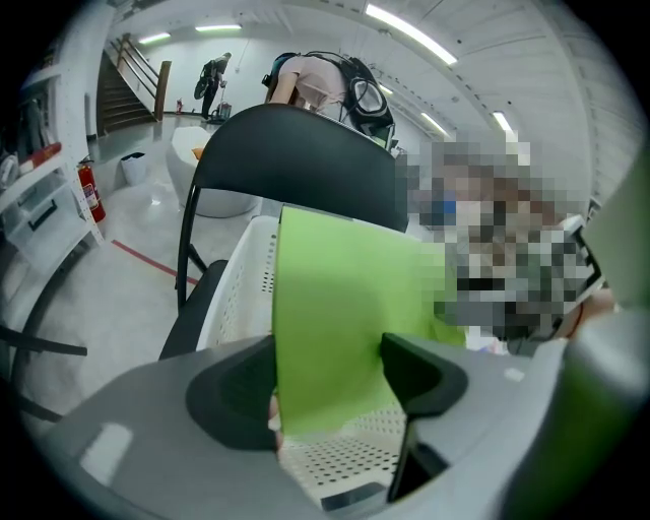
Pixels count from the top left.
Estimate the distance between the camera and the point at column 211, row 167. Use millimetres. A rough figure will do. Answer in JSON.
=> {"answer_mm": 205}
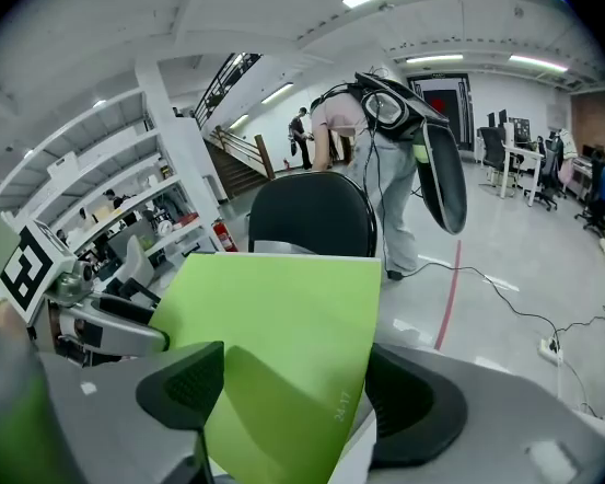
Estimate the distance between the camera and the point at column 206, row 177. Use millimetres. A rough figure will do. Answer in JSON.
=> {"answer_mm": 3138}
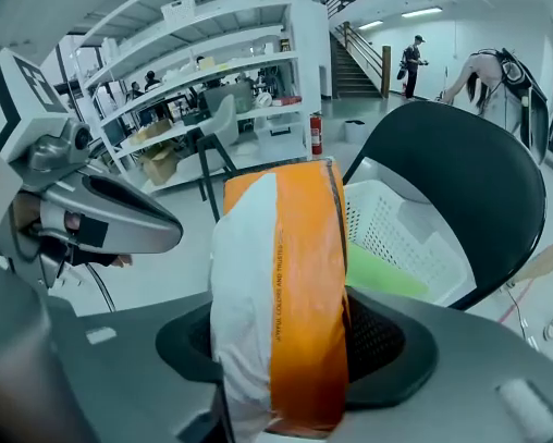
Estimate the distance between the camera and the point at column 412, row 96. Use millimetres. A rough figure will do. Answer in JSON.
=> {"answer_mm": 2779}
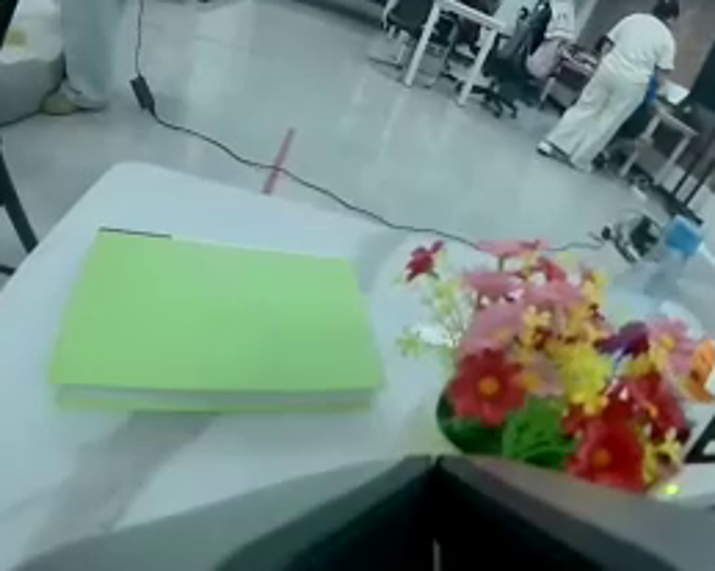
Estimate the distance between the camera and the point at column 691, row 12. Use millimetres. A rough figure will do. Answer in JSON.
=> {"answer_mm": 3135}
